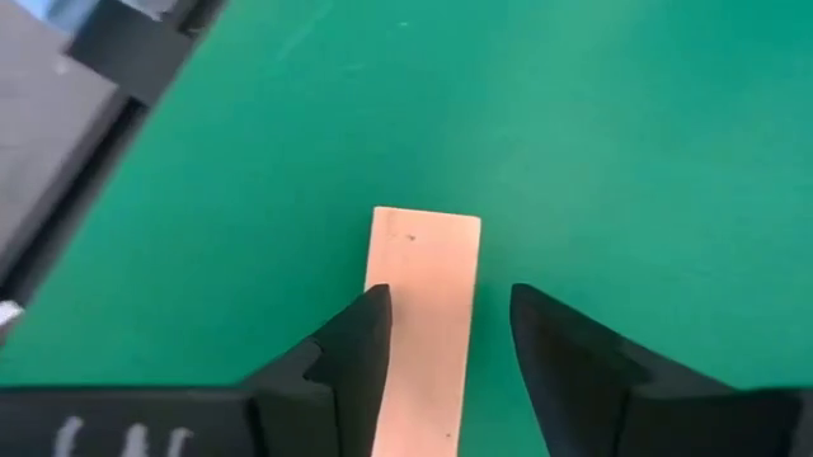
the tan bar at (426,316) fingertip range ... 0.009 metres
